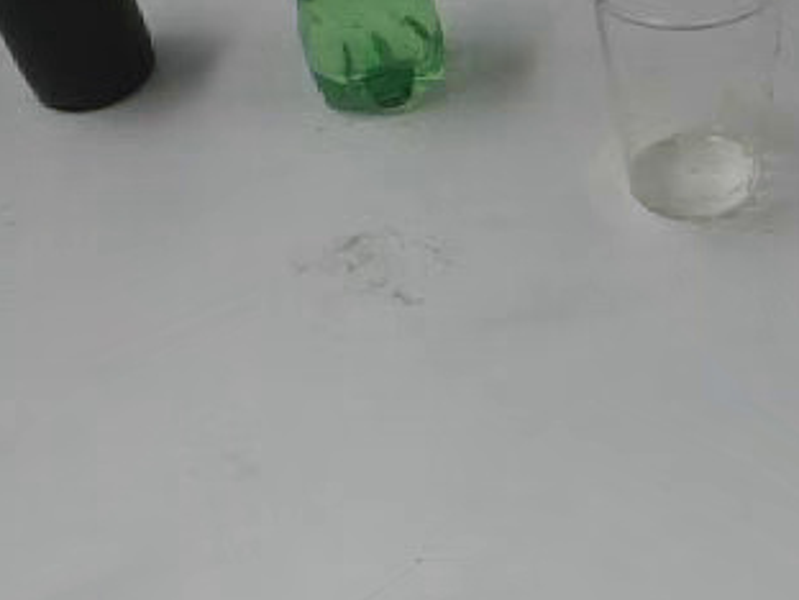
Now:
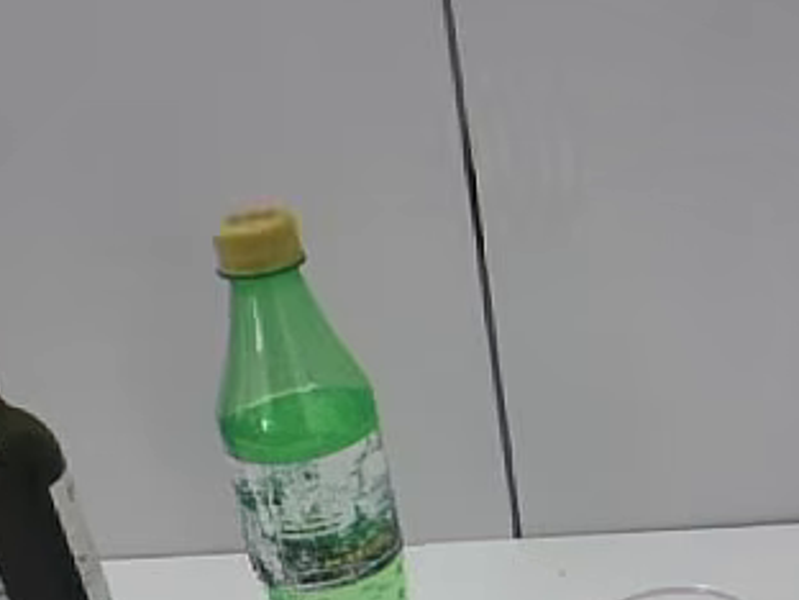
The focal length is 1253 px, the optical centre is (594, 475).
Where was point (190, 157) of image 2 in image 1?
out of view
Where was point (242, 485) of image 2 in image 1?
out of view
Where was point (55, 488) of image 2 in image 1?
out of view
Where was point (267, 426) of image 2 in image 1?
out of view
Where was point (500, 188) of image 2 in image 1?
out of view
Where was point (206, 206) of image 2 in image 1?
out of view
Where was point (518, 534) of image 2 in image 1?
out of view
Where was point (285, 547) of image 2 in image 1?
out of view
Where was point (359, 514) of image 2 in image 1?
out of view
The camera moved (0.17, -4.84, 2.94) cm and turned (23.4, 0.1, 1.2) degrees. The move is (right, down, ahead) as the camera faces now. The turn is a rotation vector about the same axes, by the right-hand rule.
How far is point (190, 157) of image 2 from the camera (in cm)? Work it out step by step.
Same point in image 1: out of view, so can't triangulate
Depth by eye ~ 58.3 cm
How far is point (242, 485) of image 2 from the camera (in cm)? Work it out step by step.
Same point in image 1: out of view, so can't triangulate
Depth by eye ~ 47.1 cm
